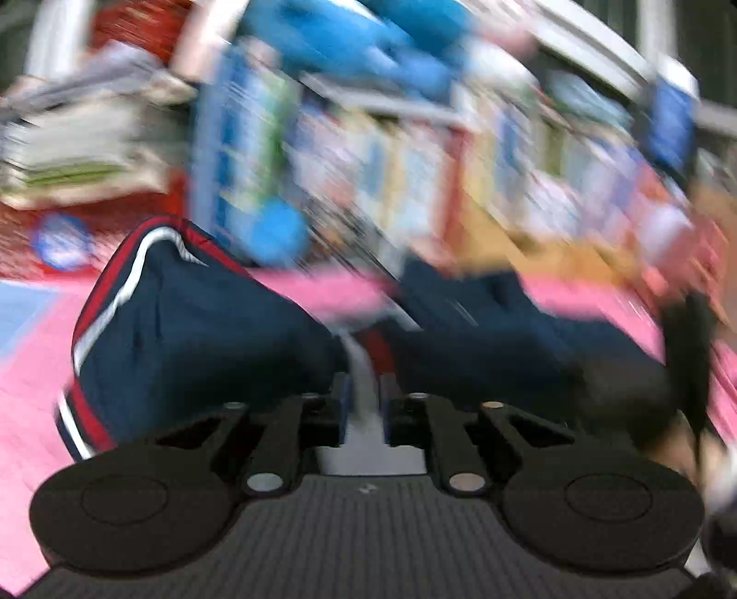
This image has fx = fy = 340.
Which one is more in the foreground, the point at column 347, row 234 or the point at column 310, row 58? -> The point at column 310, row 58
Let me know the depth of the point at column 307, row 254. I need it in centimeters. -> 42.7 cm
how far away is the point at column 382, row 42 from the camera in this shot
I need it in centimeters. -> 34.5 cm
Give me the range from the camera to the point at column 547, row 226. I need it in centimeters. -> 49.7 cm
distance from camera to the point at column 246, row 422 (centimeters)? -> 8.4 cm
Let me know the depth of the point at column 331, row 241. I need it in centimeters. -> 45.1 cm
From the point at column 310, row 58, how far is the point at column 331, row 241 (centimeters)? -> 24.0 cm
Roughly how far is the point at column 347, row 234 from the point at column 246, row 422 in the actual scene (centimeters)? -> 39.1 cm
